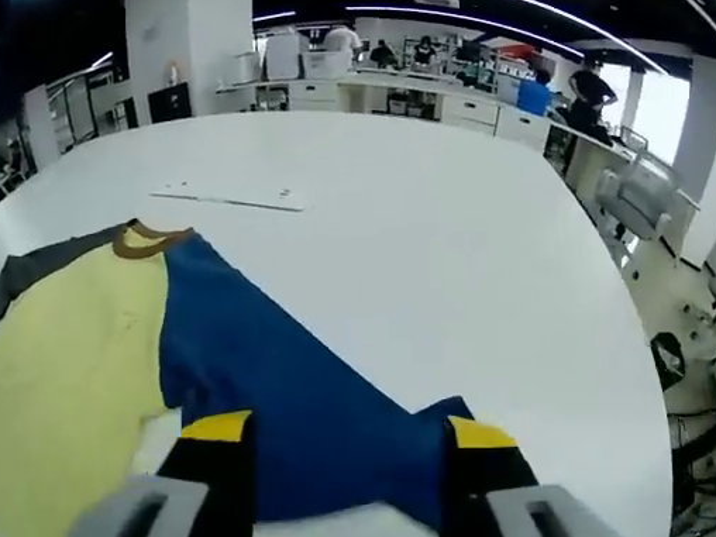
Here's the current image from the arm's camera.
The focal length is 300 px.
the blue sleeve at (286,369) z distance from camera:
0.19m
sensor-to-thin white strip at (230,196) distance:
0.39m
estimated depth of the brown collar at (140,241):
0.29m
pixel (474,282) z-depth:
0.27m
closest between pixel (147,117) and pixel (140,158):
pixel (140,158)
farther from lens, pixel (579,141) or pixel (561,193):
pixel (579,141)
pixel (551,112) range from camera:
1.72m
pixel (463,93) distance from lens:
1.87m
